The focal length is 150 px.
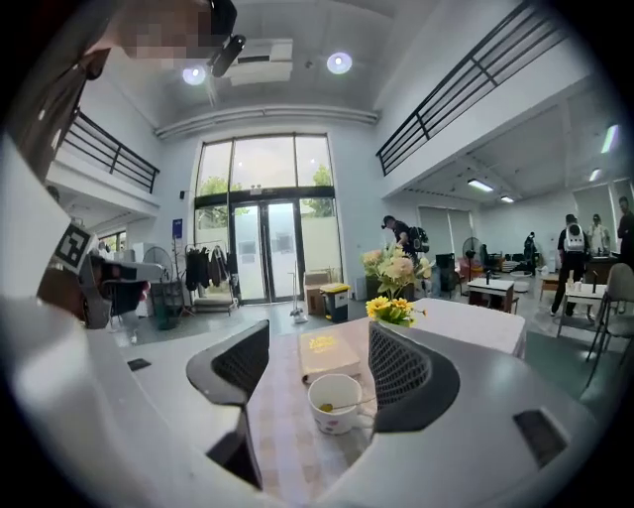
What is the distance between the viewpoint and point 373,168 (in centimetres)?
338.5

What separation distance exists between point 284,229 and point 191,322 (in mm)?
2649

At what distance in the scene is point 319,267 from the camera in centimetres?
338.4

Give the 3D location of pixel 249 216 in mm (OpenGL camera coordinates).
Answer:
(-1552, 779, -3184)

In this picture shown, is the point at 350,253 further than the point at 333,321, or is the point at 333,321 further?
the point at 350,253

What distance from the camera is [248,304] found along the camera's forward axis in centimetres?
309.5

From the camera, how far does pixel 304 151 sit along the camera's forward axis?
3.467m

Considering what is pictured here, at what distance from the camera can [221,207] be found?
3066mm

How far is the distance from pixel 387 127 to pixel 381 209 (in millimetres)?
2099

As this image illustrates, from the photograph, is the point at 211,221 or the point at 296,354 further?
the point at 211,221

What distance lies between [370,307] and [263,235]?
309.8 cm

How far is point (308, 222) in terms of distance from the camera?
11.171 ft

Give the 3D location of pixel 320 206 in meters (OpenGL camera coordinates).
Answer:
(0.070, 1.050, -3.468)

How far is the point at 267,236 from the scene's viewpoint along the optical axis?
324.6cm

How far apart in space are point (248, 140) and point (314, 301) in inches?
168.16

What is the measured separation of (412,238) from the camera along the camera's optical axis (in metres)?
2.026

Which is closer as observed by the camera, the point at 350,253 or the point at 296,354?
the point at 296,354
